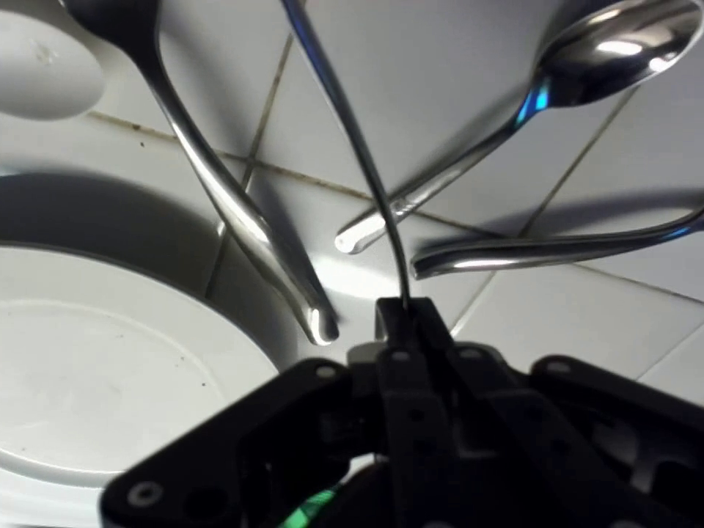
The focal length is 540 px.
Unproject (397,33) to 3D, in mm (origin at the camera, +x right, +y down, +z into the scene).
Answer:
(13, -69, 163)

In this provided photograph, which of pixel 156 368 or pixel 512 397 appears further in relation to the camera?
pixel 156 368

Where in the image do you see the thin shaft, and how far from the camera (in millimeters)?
[355, 139], 185 millimeters

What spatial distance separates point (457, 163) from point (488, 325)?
0.091m

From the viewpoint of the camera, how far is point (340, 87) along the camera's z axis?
0.566ft

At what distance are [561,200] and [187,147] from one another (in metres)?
0.137

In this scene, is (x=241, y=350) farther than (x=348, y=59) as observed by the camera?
Yes

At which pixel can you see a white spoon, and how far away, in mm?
[15,61], 152 mm

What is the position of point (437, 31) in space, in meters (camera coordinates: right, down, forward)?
(0.025, -0.070, 0.164)

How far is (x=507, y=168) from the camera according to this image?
197 mm

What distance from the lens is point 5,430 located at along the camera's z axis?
26.1 cm

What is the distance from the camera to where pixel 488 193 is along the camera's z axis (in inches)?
8.03

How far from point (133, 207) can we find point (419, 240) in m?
0.111

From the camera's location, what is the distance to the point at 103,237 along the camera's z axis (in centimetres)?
20.4

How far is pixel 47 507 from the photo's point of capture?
0.978 feet

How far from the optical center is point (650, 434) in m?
0.107

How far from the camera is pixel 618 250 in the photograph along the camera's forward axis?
21.0cm

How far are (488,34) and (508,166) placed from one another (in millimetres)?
48

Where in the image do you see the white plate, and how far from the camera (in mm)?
(59, 267), 185 mm

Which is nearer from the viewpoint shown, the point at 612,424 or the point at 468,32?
the point at 612,424
